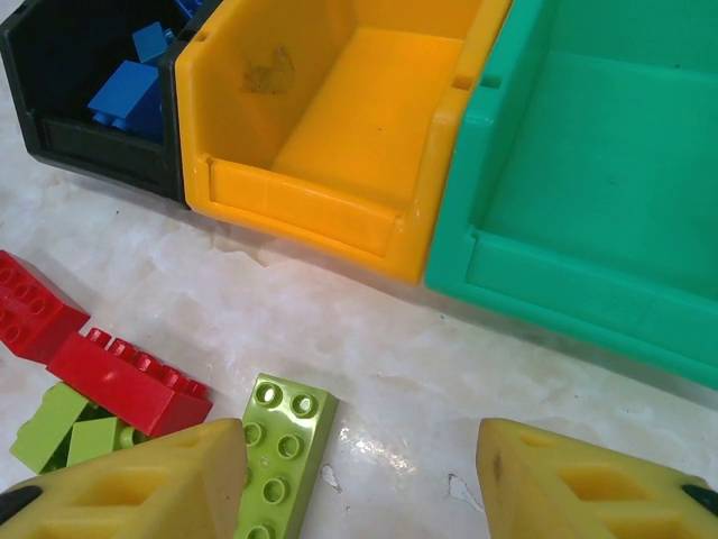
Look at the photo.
Which way, left or right, should the green bin at x=583, y=281 be dragged across the image to reach the orange-yellow bin at x=303, y=202? Format: JSON
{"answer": "left"}
The lime brick at x=51, y=432 is the destination. Which way should the orange-yellow bin at x=303, y=202 be pushed: left or right? Format: JSON
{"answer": "left"}
With respect to the picture, does the lime brick at x=51, y=432 head down or up to reach the green bin at x=583, y=281? Format: JSON
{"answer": "up"}
Advancing 10 centimeters: do the gripper fingertips pass the green bin at x=583, y=281? Format: JSON
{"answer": true}
